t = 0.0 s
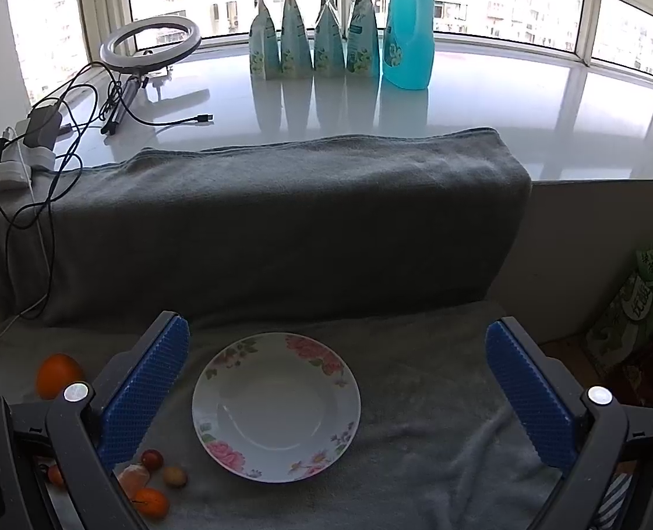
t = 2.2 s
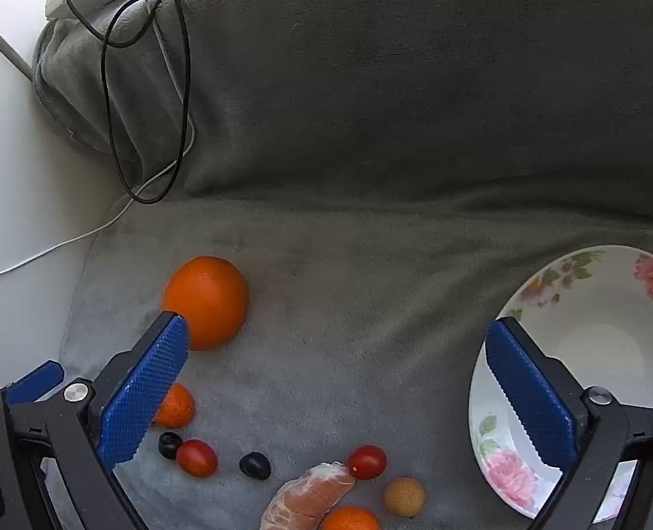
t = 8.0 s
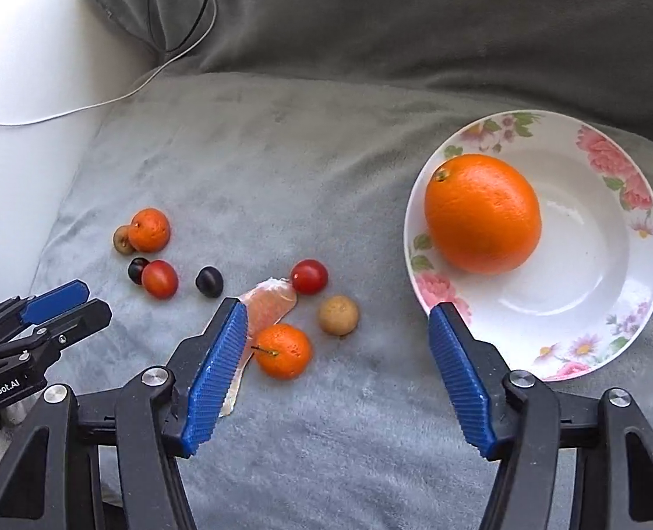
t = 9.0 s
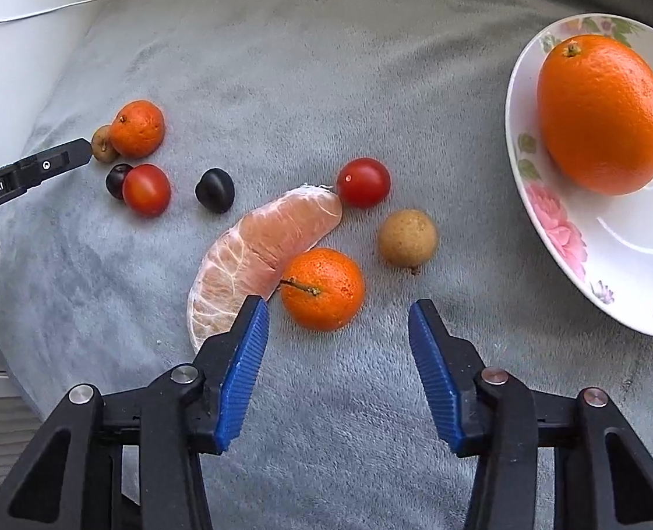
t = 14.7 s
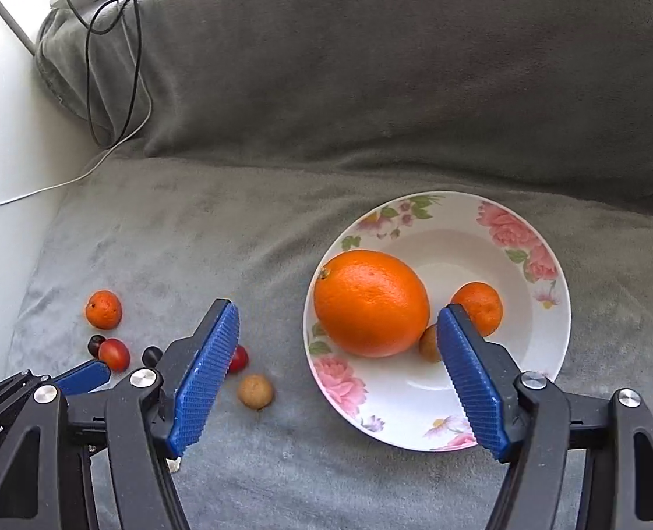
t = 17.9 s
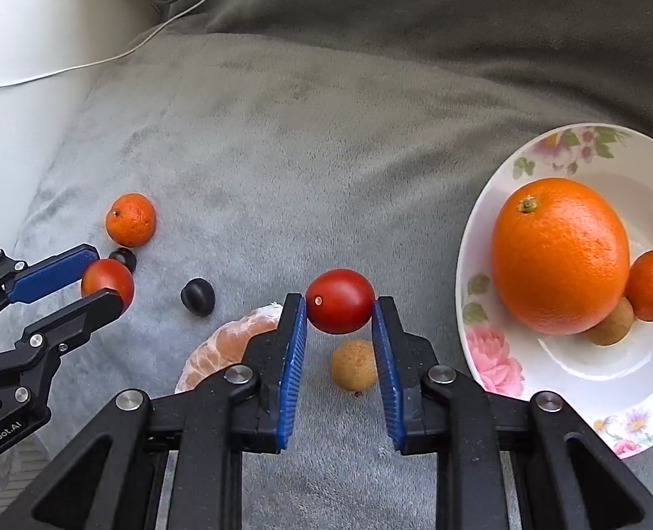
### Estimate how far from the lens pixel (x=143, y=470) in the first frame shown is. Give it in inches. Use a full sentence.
The camera is separated from pixel (x=143, y=470) in the first frame shown by 12.2 inches.

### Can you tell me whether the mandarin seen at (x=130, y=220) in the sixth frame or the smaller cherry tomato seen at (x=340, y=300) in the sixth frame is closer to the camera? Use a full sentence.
Of the mandarin seen at (x=130, y=220) in the sixth frame and the smaller cherry tomato seen at (x=340, y=300) in the sixth frame, nearest the camera position is the smaller cherry tomato.

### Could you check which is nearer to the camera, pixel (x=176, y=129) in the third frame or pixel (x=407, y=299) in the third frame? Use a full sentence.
Between pixel (x=176, y=129) in the third frame and pixel (x=407, y=299) in the third frame, the one closer to the camera is pixel (x=407, y=299) in the third frame.

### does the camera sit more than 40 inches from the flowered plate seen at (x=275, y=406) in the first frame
no

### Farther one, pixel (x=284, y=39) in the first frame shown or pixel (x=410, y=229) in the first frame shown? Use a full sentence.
In terms of distance to the camera, between pixel (x=284, y=39) in the first frame shown and pixel (x=410, y=229) in the first frame shown the larger belongs to pixel (x=284, y=39) in the first frame shown.

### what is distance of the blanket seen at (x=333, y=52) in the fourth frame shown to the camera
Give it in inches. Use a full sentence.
Along the camera's viewing axis, the blanket seen at (x=333, y=52) in the fourth frame shown is 7.6 inches out.

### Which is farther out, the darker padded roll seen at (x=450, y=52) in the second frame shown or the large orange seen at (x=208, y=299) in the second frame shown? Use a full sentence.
Depth comparison of the darker padded roll seen at (x=450, y=52) in the second frame shown and the large orange seen at (x=208, y=299) in the second frame shown: the farther is the large orange.

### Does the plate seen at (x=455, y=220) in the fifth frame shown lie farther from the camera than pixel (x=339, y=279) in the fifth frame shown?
yes

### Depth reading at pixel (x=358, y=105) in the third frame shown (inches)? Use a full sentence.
From the look of it, pixel (x=358, y=105) in the third frame shown is 11.1 inches from the camera.

